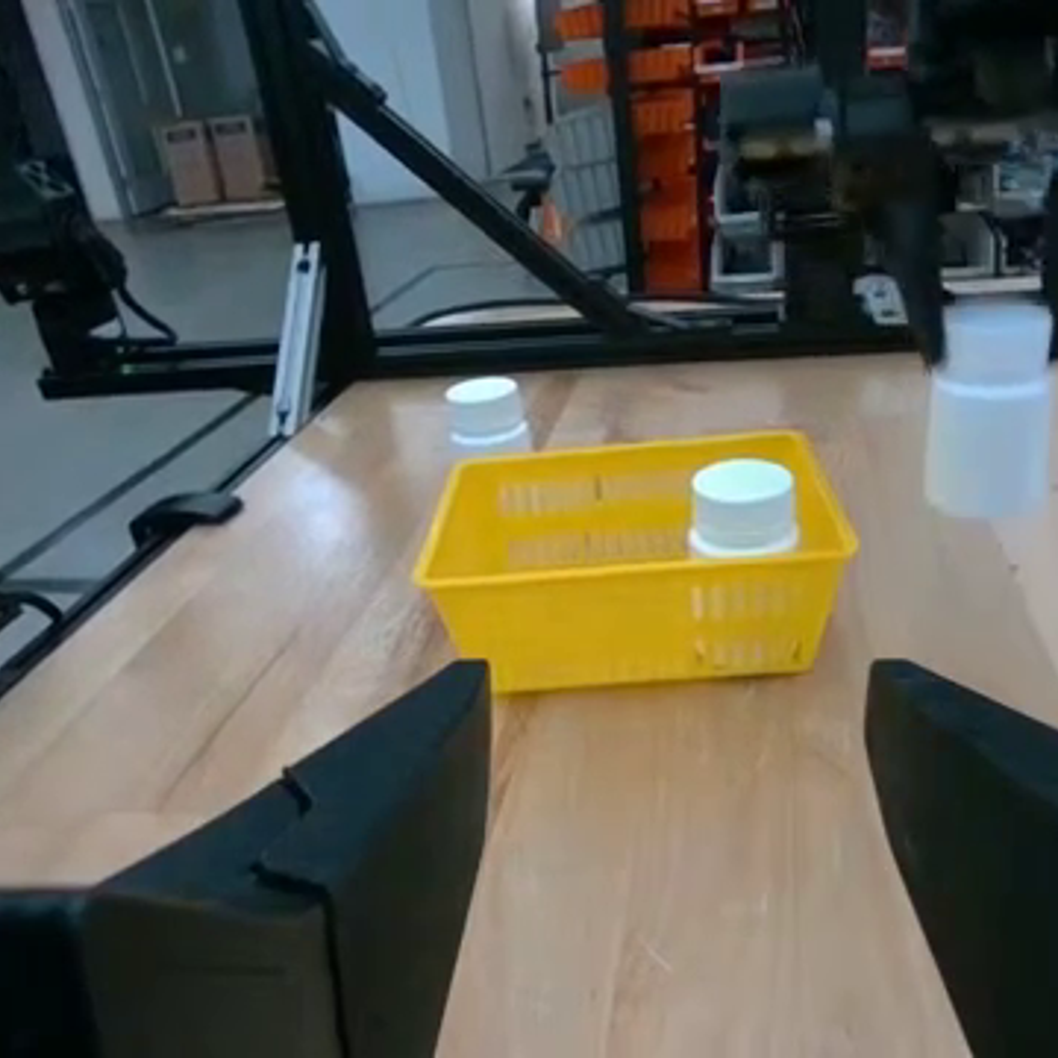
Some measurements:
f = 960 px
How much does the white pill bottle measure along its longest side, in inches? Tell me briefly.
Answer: Roughly 3.0 inches at its longest.
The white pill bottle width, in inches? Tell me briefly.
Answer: Approximately 1.6 inches.
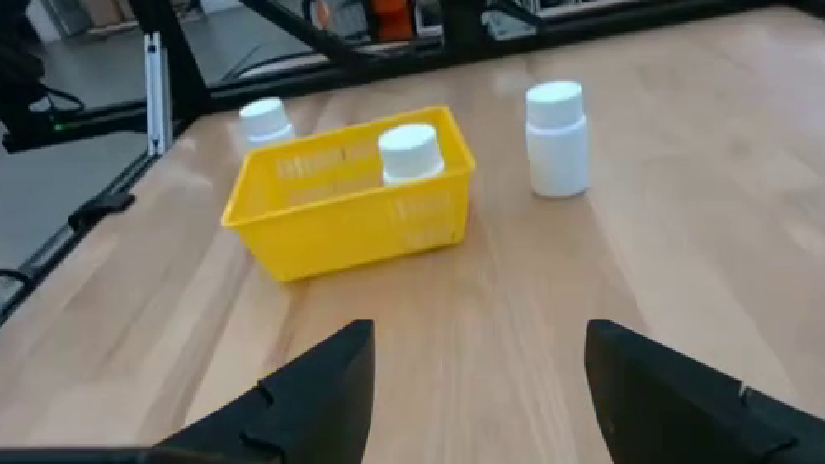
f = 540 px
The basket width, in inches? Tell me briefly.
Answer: Approximately 5.9 inches.
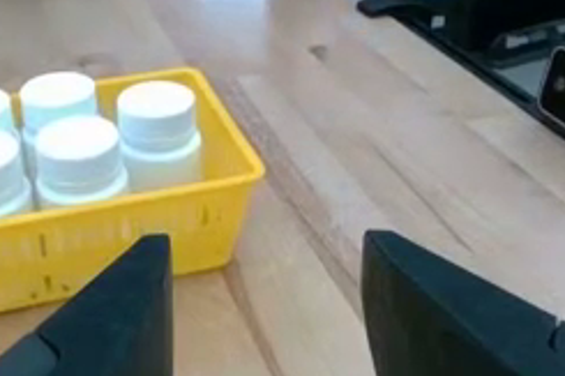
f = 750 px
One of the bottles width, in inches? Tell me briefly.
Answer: Approximately 1.4 inches.
